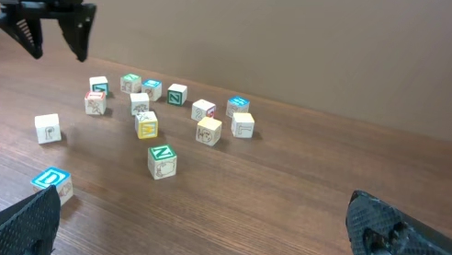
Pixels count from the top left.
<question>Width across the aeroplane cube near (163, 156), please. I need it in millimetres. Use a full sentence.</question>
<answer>The real-world width of the aeroplane cube near (163, 156) is close to 35 mm.</answer>
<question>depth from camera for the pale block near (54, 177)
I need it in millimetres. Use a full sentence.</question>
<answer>The depth of the pale block near (54, 177) is 322 mm.</answer>
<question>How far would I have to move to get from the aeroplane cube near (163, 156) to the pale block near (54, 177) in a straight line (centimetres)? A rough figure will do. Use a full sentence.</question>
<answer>The straight-line distance between the aeroplane cube near (163, 156) and the pale block near (54, 177) is 12 cm.</answer>
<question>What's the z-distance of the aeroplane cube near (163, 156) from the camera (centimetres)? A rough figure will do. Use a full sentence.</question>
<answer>Along the camera's viewing axis, the aeroplane cube near (163, 156) is 37 cm out.</answer>
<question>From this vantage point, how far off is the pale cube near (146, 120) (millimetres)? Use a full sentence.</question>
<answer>Relative to the camera, the pale cube near (146, 120) sits at a depth of 452 mm.</answer>
